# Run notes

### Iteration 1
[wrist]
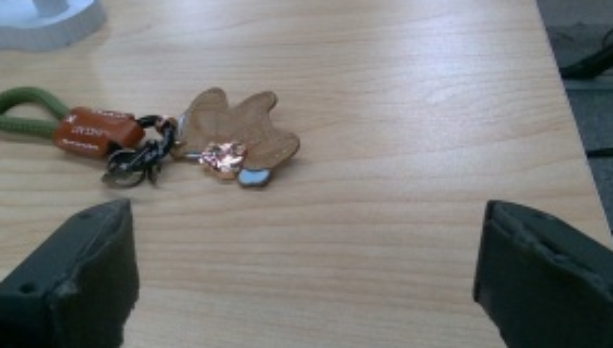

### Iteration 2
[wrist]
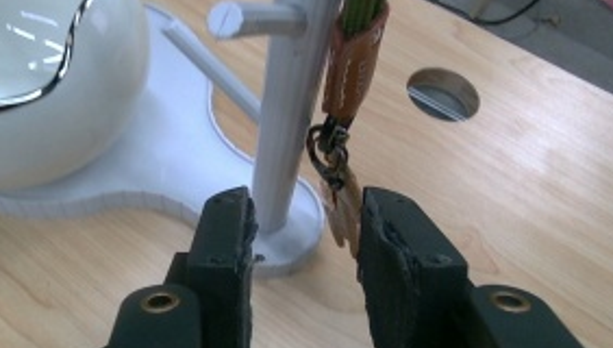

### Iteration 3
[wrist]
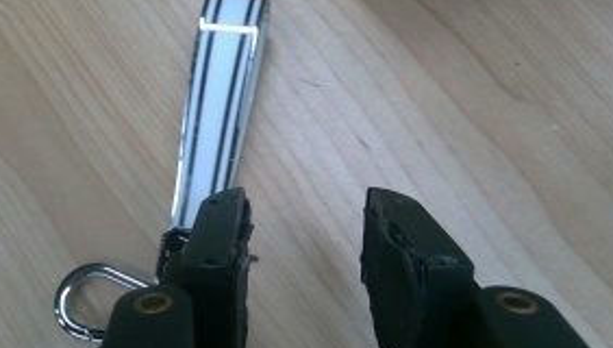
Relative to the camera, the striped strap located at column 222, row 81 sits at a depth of 130 millimetres.
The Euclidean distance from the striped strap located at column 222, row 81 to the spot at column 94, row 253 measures 64 millimetres.
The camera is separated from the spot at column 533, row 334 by 63 millimetres.
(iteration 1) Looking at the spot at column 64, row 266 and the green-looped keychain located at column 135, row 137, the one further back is the green-looped keychain located at column 135, row 137.
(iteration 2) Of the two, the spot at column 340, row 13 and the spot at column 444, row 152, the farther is the spot at column 444, row 152.
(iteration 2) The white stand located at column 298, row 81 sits 156 millimetres from the camera.
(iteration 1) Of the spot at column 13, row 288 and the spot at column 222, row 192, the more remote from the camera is the spot at column 222, row 192.
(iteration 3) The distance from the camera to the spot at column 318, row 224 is 142 millimetres.
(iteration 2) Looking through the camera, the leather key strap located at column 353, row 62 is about 140 millimetres away.
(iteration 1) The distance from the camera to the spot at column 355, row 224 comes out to 157 millimetres.
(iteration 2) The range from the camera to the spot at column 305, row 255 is 232 millimetres.
